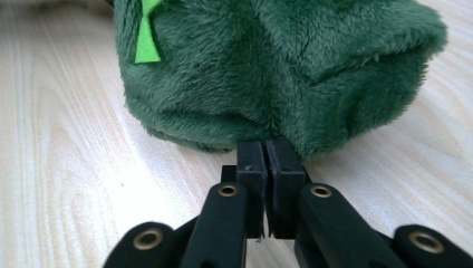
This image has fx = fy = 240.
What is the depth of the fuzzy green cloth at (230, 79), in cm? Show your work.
True size ≈ 11.4 cm
Edges: (123, 79), (422, 79)
Size in the image = 422 − 123 = 299 px
Distance from the camera = focal length × true size ÷ size in the image = 240 × 11.4 ÷ 299 = 9.2 cm
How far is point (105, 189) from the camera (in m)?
0.13
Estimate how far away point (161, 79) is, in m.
0.10
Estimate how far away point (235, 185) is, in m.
0.07
